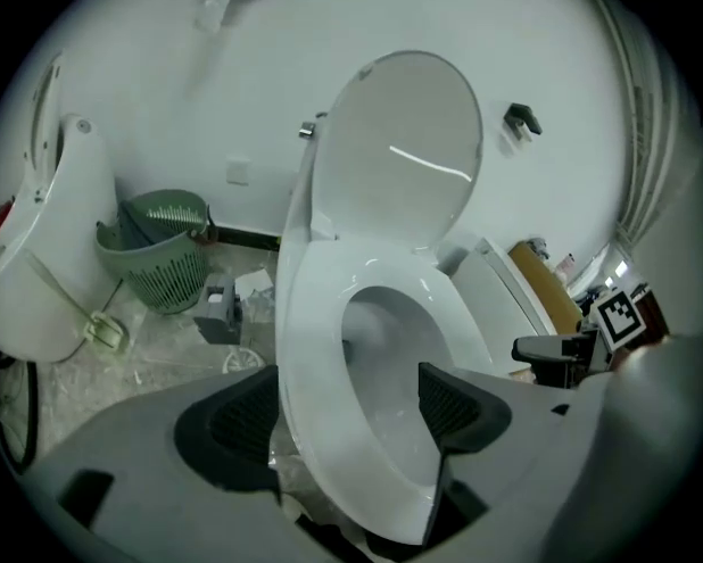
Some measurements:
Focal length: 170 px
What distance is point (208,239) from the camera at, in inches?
15.3 inches

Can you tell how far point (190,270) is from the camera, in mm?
397 millimeters

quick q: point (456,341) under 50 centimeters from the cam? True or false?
true

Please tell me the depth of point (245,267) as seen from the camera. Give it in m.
0.680 meters

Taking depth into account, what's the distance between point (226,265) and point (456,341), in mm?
844 millimeters

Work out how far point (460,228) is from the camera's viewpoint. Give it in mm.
876 millimeters

